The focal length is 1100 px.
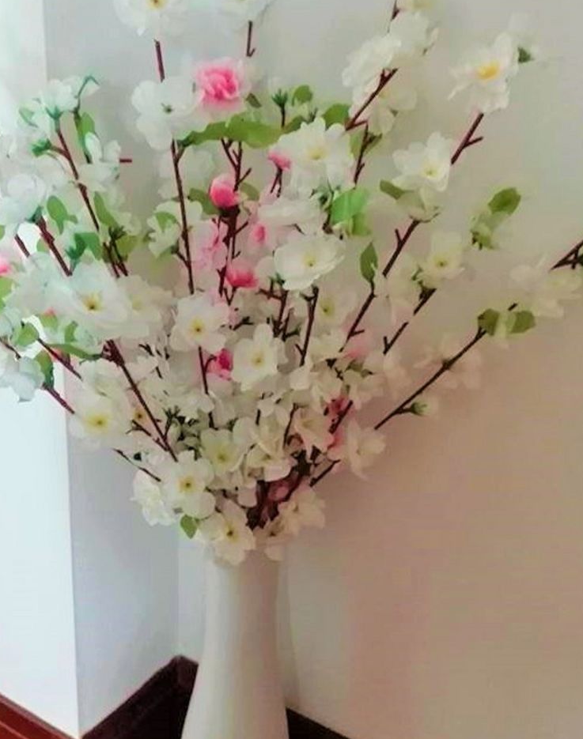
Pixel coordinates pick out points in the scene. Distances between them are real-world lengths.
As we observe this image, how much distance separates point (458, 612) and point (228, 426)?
0.39 m

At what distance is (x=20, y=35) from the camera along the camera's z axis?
43.5 inches

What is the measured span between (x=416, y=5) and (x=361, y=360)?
0.35 m

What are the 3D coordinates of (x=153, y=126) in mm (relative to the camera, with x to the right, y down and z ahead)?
(-121, -214, 973)

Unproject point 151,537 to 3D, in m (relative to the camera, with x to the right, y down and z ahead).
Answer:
(-0.19, 0.22, 1.45)

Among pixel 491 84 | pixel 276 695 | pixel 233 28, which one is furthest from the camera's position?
pixel 276 695

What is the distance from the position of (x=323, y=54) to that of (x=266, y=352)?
34 centimetres

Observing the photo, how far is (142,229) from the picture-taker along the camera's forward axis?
3.93 feet

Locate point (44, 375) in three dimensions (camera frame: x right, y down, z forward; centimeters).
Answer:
(-24, 1, 108)

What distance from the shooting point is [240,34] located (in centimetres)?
116

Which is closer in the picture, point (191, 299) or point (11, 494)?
point (191, 299)

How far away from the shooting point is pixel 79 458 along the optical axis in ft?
4.21

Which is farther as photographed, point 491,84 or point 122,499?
point 122,499

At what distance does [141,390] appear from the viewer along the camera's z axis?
108cm

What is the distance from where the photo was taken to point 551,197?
1.08m

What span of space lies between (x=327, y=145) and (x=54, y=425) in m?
0.52

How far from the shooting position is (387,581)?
1340 millimetres

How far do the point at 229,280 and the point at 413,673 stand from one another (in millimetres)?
597

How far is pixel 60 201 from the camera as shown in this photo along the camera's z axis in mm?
1023

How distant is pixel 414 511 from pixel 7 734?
67 centimetres

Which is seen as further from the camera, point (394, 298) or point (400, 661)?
point (400, 661)

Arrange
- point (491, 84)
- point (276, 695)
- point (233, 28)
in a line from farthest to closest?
point (276, 695)
point (233, 28)
point (491, 84)

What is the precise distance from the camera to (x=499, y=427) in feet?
3.90
